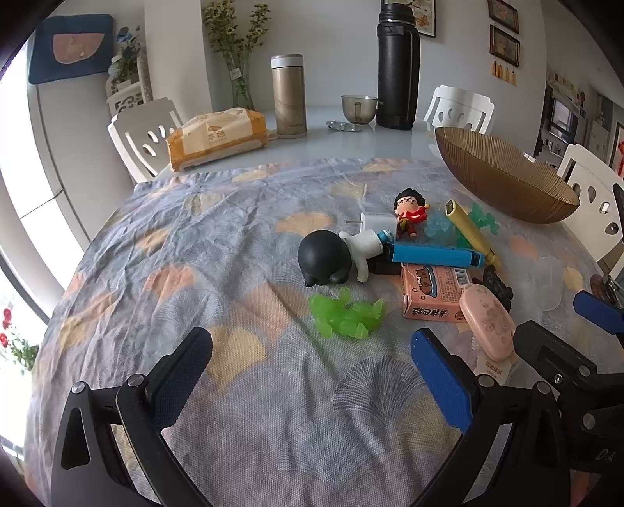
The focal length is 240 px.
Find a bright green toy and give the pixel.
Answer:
[345,314]

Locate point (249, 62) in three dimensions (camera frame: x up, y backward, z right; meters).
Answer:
(0.791, -0.691, -0.240)

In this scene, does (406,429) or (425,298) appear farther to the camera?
(425,298)

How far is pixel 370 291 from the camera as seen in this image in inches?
6.74

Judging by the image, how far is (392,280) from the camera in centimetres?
17.8

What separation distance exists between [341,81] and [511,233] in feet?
3.067

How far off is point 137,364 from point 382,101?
0.723 meters

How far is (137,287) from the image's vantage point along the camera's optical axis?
17.9cm

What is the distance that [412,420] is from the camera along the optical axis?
0.338 feet

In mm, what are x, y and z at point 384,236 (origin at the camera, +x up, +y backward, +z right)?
(17, -166, 54)

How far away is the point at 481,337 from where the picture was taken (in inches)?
4.42

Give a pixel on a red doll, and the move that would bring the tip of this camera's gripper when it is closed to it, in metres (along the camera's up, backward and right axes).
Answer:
(409, 210), offset (0.083, -0.083, 0.097)

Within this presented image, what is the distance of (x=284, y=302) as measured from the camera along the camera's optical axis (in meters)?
0.168

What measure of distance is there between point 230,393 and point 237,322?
50 mm

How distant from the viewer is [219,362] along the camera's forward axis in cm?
13.4

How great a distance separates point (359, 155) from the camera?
1.243 feet

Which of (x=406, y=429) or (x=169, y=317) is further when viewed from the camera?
(x=169, y=317)

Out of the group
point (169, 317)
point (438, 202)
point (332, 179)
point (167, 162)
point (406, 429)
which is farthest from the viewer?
point (167, 162)

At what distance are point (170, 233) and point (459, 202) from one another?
355 mm
